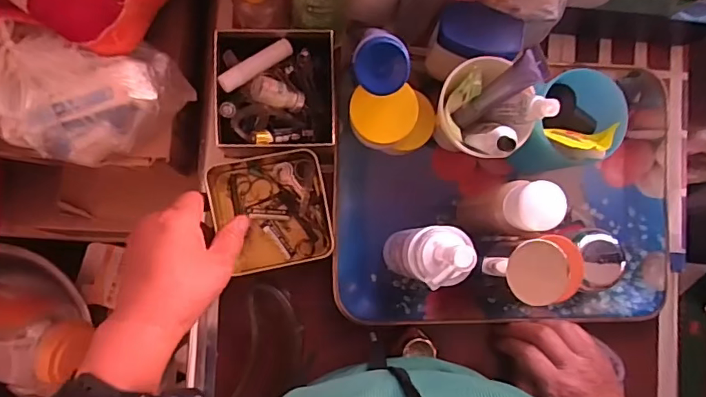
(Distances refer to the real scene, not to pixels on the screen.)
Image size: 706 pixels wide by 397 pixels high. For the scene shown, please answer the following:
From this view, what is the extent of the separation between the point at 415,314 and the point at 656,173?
27.6 centimetres

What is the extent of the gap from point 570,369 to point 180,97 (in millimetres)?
416

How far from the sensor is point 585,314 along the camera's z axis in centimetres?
48.5

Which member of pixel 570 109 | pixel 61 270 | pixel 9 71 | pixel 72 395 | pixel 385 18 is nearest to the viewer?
pixel 72 395

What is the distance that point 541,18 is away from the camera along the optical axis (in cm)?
41.6

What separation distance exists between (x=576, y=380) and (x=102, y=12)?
0.484 meters

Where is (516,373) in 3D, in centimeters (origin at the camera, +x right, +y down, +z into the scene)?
(15.6, 16.7, 47.4)

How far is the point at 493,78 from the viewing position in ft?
1.404

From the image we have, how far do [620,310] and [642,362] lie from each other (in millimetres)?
79

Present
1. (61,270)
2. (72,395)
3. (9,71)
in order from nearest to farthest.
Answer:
(72,395), (9,71), (61,270)

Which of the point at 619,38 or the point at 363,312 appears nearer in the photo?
the point at 363,312

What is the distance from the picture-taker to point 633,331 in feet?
1.712

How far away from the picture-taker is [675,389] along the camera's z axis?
1.628 ft

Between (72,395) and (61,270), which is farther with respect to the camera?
(61,270)

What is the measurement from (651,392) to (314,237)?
379mm

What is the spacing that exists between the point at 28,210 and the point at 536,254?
1.695 ft

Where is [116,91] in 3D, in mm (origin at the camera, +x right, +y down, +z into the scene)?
(-176, -79, 390)

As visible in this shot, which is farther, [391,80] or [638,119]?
[638,119]

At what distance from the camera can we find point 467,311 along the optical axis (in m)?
0.485

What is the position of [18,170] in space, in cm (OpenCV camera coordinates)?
(-34.5, -2.8, 53.6)

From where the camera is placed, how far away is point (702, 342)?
65.4cm

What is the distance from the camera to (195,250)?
14.88 inches

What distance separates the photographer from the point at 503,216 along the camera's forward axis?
390mm
